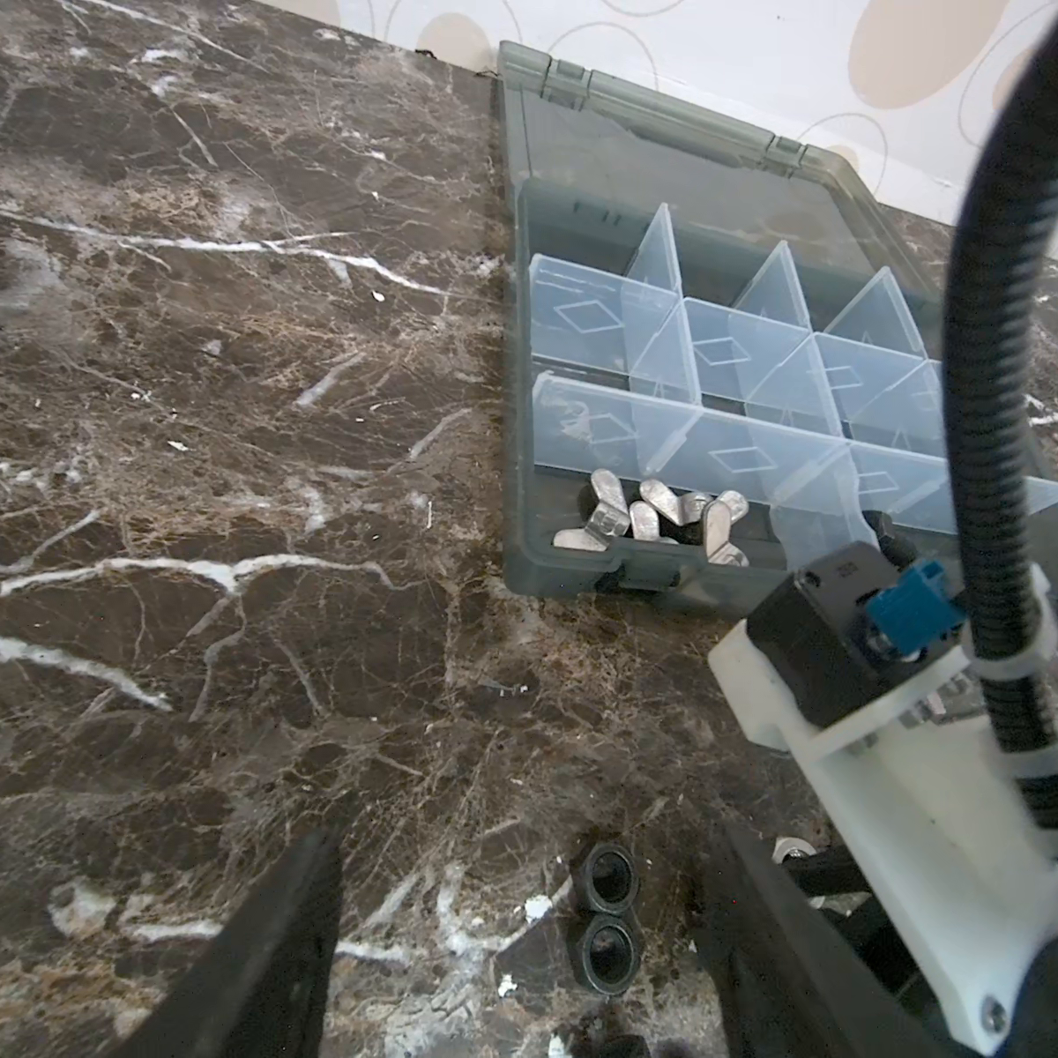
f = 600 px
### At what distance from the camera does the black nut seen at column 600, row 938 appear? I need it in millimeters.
202

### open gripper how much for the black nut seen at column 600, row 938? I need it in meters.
0.024

